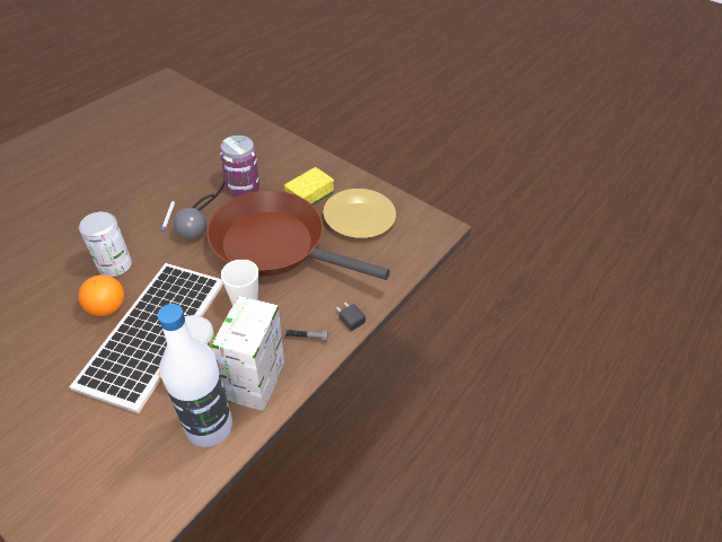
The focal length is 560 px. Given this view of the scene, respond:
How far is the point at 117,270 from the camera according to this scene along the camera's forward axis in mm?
1099

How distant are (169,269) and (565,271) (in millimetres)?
1635

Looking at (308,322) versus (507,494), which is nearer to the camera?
(308,322)

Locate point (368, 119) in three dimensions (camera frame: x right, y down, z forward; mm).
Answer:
(38, -786, 2874)

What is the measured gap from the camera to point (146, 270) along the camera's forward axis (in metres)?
1.127

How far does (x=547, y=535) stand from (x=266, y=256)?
111.9 centimetres

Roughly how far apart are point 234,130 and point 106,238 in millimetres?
544

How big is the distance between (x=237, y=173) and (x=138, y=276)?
30.6 cm

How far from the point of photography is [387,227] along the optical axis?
1.217 metres

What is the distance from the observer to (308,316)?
1067 mm

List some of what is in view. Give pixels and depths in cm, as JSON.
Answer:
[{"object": "can", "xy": [105, 244], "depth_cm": 104.2}, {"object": "keyboard", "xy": [143, 340], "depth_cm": 99.8}, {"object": "ball", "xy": [190, 224], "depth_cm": 114.2}, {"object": "jar", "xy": [239, 165], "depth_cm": 121.0}]

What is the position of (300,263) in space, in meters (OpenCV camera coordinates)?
(-0.125, -0.015, 1.149)

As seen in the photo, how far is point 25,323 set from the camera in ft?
3.373

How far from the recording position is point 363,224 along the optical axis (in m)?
1.239

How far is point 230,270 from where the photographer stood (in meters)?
1.035

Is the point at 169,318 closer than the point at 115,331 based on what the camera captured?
Yes

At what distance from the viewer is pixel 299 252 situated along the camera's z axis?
117.3 cm

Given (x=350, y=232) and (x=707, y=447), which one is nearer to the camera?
(x=350, y=232)
